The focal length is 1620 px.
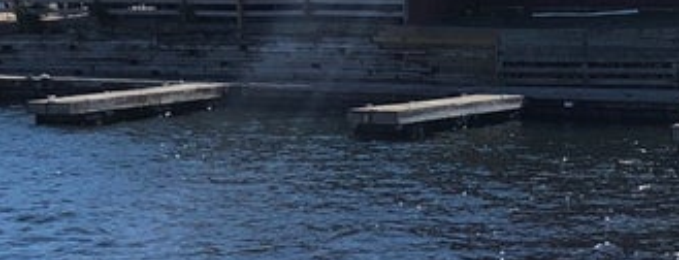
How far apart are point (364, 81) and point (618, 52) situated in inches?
226

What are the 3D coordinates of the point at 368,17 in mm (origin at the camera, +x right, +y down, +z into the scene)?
(658, -2574, 37182)

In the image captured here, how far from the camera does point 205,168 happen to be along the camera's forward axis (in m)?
26.9

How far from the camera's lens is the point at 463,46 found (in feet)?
109

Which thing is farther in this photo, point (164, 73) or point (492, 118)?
point (164, 73)

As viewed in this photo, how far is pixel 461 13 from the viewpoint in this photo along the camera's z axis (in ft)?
130

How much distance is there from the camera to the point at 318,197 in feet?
77.9

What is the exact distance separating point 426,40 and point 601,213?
1286cm

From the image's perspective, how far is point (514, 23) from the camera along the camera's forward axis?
37.4m

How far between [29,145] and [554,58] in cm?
1033

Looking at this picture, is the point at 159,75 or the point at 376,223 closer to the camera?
the point at 376,223

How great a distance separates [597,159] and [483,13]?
14.6 metres

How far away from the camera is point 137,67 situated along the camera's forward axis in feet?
124

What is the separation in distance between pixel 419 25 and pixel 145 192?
44.0 ft

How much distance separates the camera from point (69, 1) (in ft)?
131

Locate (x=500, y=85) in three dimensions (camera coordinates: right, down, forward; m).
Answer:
(3.26, -0.90, 32.83)

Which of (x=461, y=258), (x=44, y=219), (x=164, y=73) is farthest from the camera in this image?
(x=164, y=73)

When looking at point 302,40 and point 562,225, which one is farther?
point 302,40

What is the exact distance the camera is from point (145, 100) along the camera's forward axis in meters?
33.1

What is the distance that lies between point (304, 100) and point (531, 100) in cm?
528

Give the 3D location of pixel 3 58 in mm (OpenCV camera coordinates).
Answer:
(-7994, -1711, 39563)

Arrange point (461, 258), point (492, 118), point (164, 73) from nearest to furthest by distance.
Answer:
point (461, 258) → point (492, 118) → point (164, 73)

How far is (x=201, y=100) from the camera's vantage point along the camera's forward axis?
34.2 meters
